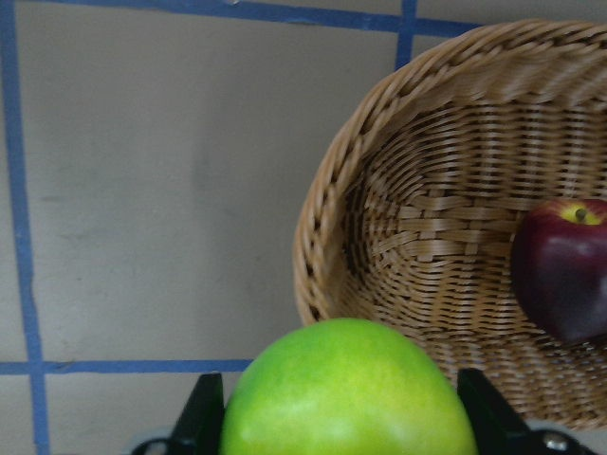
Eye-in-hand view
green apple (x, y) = x=346, y=394
